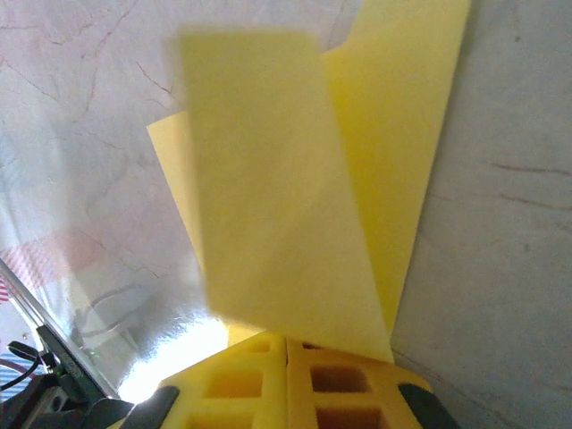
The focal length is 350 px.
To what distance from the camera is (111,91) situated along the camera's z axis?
4.37 inches

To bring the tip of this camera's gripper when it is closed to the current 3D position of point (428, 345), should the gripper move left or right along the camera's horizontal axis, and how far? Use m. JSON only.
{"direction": "right", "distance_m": 0.026}

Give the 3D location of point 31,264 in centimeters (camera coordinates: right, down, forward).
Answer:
(-22.7, 4.4, 31.6)

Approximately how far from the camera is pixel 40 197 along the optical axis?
0.21m

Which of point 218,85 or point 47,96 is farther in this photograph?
point 47,96

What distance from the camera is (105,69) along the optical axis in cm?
10.8

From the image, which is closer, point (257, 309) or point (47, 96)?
point (257, 309)

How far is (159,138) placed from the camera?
10.1 centimetres

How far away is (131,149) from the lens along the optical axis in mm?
115

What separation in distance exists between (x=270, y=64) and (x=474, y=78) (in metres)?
0.03

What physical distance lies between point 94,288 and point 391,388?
19.4cm

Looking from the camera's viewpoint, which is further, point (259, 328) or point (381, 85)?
point (259, 328)

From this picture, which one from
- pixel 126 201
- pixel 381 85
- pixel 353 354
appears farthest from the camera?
pixel 126 201

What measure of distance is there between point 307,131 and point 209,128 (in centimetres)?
2.3

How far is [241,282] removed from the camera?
0.08m

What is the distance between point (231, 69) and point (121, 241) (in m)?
0.11

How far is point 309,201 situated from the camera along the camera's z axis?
0.223 ft

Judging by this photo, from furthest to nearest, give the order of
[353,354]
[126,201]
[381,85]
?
[126,201] > [353,354] > [381,85]

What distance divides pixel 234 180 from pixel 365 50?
3.7cm

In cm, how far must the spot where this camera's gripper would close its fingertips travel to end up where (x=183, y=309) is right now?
5.6

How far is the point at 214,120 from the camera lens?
74mm

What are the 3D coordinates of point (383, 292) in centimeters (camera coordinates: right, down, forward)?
(2.0, 1.5, 6.7)

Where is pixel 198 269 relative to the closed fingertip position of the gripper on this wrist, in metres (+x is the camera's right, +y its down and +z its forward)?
(-0.028, -0.018, 0.021)

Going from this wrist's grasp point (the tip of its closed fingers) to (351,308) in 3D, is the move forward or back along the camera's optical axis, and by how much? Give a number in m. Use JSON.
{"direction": "back", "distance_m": 0.021}

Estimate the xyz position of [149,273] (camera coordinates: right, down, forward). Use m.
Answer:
(-0.053, 0.024, 0.142)

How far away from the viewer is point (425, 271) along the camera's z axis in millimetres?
60

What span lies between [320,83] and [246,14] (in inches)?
0.84
